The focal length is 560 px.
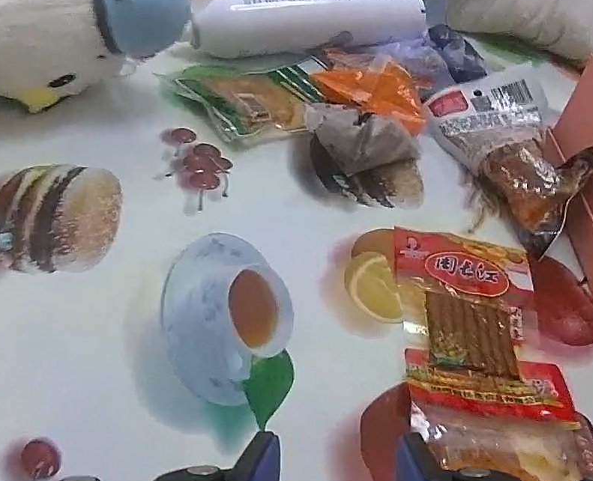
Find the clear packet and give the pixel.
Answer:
(490,399)

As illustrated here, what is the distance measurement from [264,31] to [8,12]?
22.4cm

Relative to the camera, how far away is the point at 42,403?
0.22 meters

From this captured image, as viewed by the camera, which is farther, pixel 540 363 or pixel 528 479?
pixel 540 363

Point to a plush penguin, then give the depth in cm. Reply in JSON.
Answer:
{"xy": [3, 40], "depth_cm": 31.7}

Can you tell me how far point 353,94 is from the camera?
0.42m

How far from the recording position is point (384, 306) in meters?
0.31

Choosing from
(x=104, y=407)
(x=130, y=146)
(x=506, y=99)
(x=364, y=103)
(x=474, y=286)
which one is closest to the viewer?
(x=104, y=407)

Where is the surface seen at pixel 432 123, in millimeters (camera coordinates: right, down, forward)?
(114, -102, 467)

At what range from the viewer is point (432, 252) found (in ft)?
1.16

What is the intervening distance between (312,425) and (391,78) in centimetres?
29.0

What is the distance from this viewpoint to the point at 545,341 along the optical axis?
0.32 metres

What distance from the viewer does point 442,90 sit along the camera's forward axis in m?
0.48

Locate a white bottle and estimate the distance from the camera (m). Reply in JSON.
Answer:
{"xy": [309, 20], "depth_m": 0.475}

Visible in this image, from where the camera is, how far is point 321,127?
36.9cm

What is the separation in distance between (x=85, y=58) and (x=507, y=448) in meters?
0.36

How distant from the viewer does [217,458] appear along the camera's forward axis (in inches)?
8.83

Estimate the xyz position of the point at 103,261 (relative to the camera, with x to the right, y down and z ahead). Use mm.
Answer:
(-106, 9, 294)

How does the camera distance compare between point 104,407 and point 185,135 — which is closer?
point 104,407

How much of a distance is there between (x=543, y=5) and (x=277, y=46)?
0.42m
